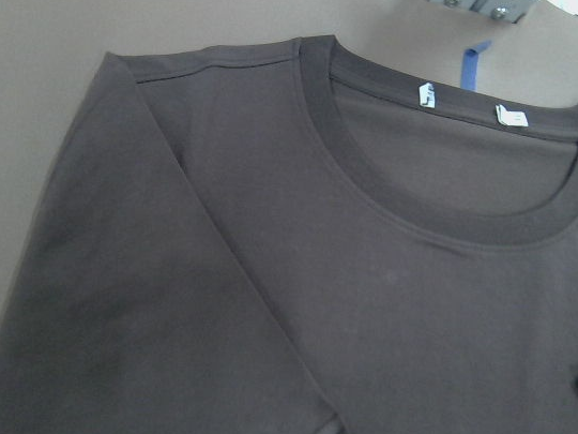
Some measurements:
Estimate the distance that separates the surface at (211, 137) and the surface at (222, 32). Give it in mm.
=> 69mm.
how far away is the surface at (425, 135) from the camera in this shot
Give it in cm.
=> 29.1cm.
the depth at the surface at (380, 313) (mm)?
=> 247mm.
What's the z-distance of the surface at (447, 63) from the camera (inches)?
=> 12.3in.
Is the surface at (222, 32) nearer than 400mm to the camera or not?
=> Yes.
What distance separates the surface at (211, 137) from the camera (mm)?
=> 261mm.
